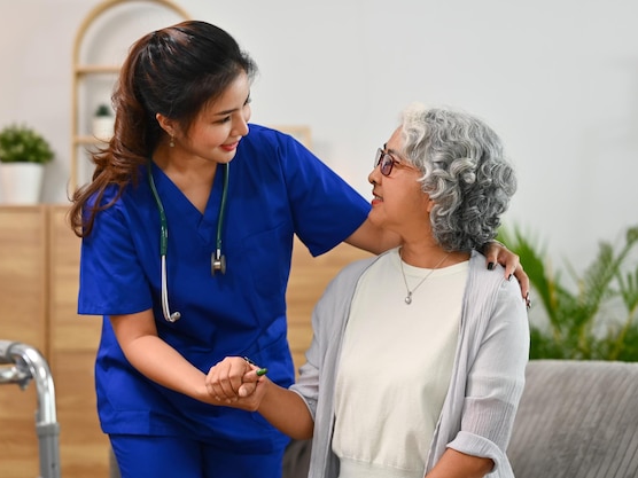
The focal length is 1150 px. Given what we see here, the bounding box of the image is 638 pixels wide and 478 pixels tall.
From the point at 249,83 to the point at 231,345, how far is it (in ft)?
1.70

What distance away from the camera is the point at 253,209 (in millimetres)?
2247

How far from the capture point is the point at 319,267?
14.8 feet

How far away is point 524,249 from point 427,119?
272 centimetres

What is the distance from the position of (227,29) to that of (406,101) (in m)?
0.84

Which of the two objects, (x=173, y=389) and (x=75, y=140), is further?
(x=75, y=140)

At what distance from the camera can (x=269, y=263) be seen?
226 centimetres

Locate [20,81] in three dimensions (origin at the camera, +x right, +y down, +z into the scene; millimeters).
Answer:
(-1306, -687, 5002)

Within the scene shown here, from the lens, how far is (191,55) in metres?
2.02

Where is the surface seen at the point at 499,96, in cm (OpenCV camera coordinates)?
(78, -62, 499)

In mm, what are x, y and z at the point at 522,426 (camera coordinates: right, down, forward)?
(481, 444, 2714)

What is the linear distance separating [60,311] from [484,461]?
2.90 metres

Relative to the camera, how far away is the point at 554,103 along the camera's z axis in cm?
499

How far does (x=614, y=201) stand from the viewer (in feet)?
16.4

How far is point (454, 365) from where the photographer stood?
1933 millimetres

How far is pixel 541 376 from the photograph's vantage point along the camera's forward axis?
2.81 meters

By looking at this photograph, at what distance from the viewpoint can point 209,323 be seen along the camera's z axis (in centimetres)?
222

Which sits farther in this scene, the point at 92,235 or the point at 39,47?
the point at 39,47

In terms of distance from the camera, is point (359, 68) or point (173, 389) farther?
point (359, 68)

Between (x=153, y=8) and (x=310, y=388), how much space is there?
10.5 feet

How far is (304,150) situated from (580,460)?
0.94m
